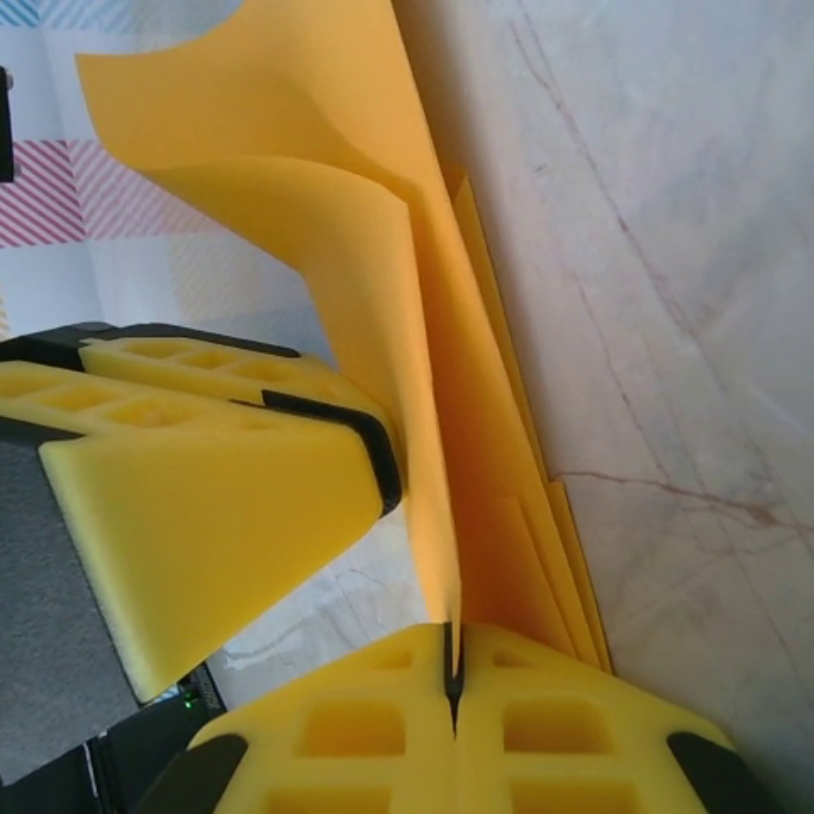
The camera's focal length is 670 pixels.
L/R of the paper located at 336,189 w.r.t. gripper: Left.
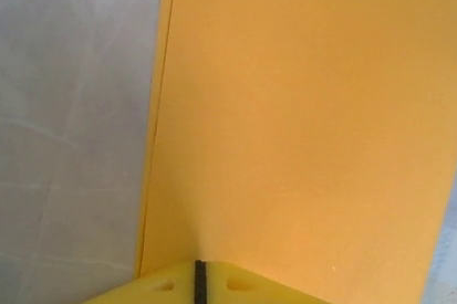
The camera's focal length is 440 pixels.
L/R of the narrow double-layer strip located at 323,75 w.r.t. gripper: Right.
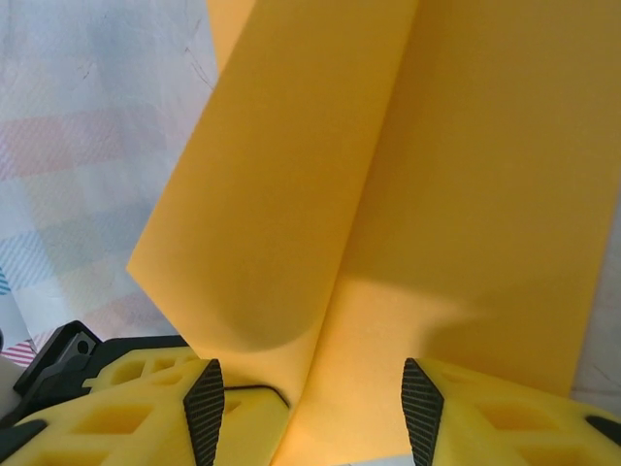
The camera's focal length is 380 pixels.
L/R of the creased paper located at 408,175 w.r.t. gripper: Right.
